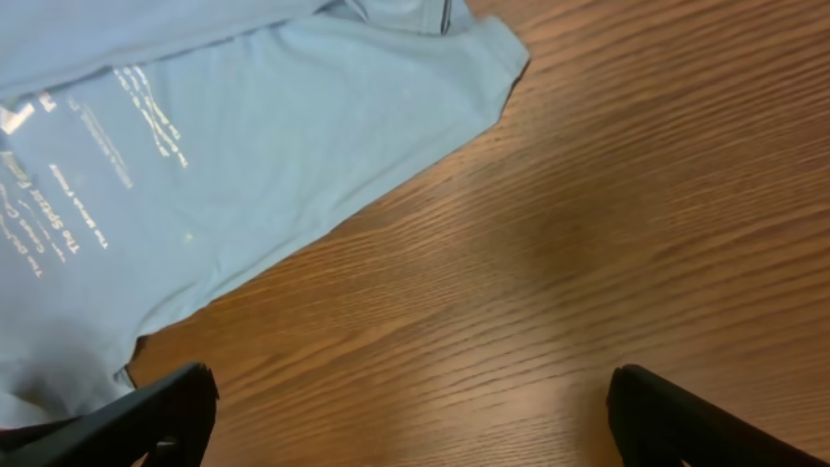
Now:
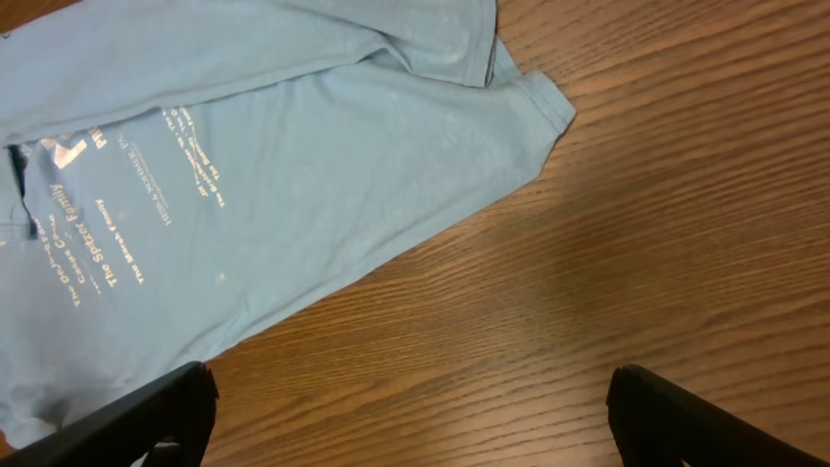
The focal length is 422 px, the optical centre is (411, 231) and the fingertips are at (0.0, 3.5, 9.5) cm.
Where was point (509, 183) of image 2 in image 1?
[468, 130]
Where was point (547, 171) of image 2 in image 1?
[505, 119]
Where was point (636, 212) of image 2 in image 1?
[588, 155]
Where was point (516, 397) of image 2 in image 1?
[483, 339]
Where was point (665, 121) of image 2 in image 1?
[613, 65]
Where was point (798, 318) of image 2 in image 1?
[736, 248]
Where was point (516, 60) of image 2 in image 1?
[471, 7]
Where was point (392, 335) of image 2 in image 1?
[361, 287]
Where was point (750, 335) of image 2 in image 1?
[693, 266]
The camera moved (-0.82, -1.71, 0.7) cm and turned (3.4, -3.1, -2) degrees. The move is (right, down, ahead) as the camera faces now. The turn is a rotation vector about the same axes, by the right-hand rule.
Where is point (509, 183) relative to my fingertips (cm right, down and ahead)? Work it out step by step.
Same point in image 1: (468, 130)
Lens distortion: small
With the camera's turn undone = (468, 130) rotated by (-3.4, 3.1, 2) degrees = (494, 158)
Parallax in y = 158 − 183 = -25 px
Pixels from centre = 158 − 231 = -73 px
Depth = (focal length × move down − pixels from centre × move ahead) / parallax = (422 × (-1.71) − (-73) × 0.7) / (-25) = (-721.62 − (-51.1)) / (-25) = -670.52 / (-25) = 26.8 cm
Right of the camera = (x − centre x) × depth / focal length = (509 − 411) × 26.8 / 422 = 6.2 cm
Down from the camera = (y − centre y) × depth / focal length = (183 − 231) × 26.8 / 422 = -3.0 cm
From the fingertips = (right, down, depth) − fingertips = (6.2, -3.0, 26.8) − (0.0, 3.5, 9.5) = (6.2, -6.5, 17.3) cm
Between the fingers? no
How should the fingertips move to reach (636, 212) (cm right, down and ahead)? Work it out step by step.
Same point in image 1: (588, 155)
Lens distortion: small
With the camera's turn undone = (588, 155) rotated by (-3.4, 3.1, 2) degrees = (616, 186)
Parallax in y = 186 − 212 = -26 px
Pixels from centre = 186 − 231 = -45 px
Depth = (focal length × move down − pixels from centre × move ahead) / parallax = (422 × (-1.71) − (-45) × 0.7) / (-26) = (-721.62 − (-31.5)) / (-26) = -690.12 / (-26) = 26.5 cm
Right of the camera = (x − centre x) × depth / focal length = (636 − 411) × 26.5 / 422 = 14.1 cm
Down from the camera = (y − centre y) × depth / focal length = (212 − 231) × 26.5 / 422 = -1.2 cm
From the fingertips = (right, down, depth) − fingertips = (14.1, -1.2, 26.5) − (0.0, 3.5, 9.5) = (14.1, -4.7, 17.0) cm
Between the fingers? no
